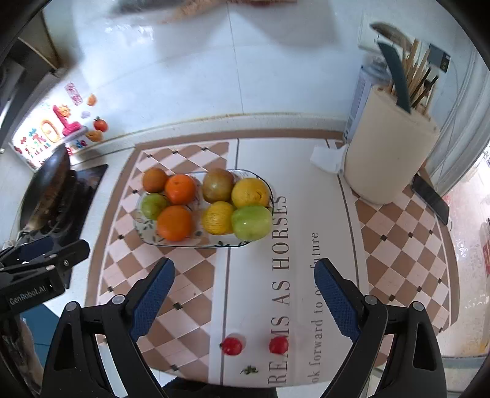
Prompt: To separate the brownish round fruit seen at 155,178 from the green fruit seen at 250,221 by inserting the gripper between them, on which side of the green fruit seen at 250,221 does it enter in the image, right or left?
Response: left

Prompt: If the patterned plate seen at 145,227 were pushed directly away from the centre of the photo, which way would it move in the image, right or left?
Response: left

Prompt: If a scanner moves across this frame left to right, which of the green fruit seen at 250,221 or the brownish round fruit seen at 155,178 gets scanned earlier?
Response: the brownish round fruit

